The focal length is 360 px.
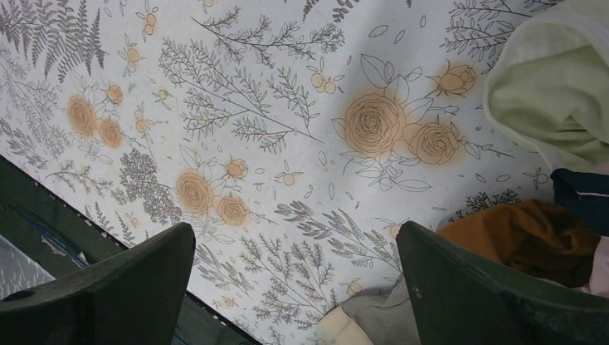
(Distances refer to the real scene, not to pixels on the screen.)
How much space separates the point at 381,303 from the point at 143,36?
28.1 centimetres

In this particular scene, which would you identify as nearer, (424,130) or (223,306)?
(424,130)

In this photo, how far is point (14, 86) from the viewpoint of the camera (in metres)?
0.380

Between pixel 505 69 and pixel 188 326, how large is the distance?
0.361m

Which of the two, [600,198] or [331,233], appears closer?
[600,198]

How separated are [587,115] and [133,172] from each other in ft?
1.141

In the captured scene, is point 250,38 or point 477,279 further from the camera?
point 250,38

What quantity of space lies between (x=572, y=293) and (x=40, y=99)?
1.496 ft

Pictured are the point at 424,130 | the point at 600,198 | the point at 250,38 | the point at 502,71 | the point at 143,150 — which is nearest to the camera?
the point at 600,198

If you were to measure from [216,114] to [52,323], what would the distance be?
0.780 ft

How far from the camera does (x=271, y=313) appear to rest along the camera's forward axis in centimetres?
32.1

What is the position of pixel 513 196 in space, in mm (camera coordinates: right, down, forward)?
(127, 15, 218)

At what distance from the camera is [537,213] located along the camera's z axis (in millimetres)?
205

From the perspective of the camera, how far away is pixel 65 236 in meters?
0.417

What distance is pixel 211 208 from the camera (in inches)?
12.43

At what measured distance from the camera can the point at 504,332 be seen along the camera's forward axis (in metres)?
0.072

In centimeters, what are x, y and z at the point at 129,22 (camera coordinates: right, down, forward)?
(-14.5, -12.4, 29.7)

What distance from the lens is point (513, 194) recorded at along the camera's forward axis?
21.7cm

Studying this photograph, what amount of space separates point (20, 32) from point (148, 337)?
39.5cm

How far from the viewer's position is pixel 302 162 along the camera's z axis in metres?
0.268

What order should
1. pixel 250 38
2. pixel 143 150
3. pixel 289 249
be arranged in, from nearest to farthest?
pixel 250 38, pixel 289 249, pixel 143 150

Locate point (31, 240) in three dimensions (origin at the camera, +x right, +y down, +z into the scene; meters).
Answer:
(-0.350, 0.087, 0.445)

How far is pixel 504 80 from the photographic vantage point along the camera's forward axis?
0.649 feet
